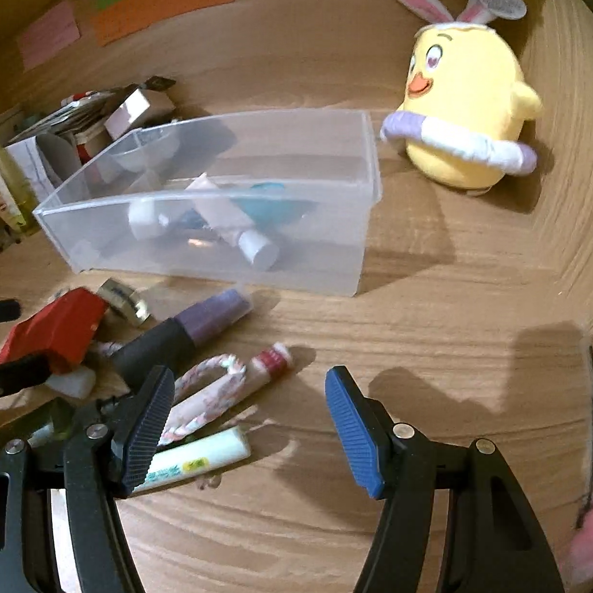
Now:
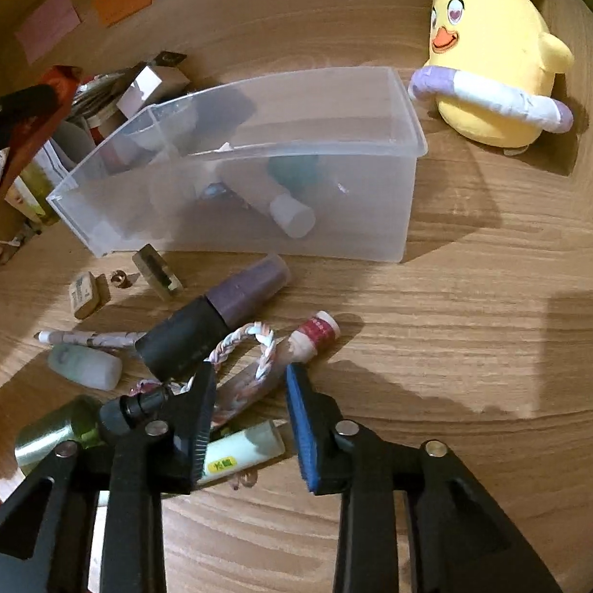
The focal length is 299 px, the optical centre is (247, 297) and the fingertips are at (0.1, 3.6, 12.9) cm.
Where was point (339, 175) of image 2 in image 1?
[303, 212]
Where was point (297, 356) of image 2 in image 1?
[254, 380]
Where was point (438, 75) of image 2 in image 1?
[408, 120]
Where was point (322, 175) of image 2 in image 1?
[288, 211]
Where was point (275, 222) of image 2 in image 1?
[242, 253]
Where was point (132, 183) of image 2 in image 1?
[112, 204]
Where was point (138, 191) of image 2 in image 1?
[118, 213]
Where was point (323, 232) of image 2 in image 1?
[285, 265]
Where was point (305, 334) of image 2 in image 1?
[262, 362]
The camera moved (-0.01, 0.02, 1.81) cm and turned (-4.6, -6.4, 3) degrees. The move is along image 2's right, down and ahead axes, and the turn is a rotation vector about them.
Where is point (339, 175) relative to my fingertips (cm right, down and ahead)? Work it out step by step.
Same point in image 1: (303, 212)
Lens distortion: too large to triangulate
Depth ≈ 11.8 cm
Right of the camera ≈ 4.0 cm
Down from the camera ≈ -5.3 cm
Offset = (right, down, depth) - fingertips = (4.0, -5.3, 11.8) - (0.1, 3.6, 12.9) = (3.9, -8.9, -1.1) cm
If I closed now, would that point be between the fingertips? no
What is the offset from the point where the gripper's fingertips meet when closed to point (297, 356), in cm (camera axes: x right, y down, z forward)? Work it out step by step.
Same point in image 1: (254, 380)
Lens distortion: small
Corrected for the turn = (254, 380) rotated by (4.6, 6.4, -3) degrees = (291, 354)
Parallax in x = 291 - 297 = -6 px, too small to triangulate
Depth ≈ 12.6 cm
Right of the camera = (x - centre x) · depth / focal length = (297 - 247) · 12.6 / 299 = 2.1 cm
Down from the camera = (y - centre y) · depth / focal length = (356 - 297) · 12.6 / 299 = 2.5 cm
Offset = (right, down, depth) - fingertips = (2.1, 2.5, 12.6) - (0.1, 3.6, 12.9) = (2.0, -1.1, -0.3) cm
If I closed now, would that point be between the fingertips? maybe
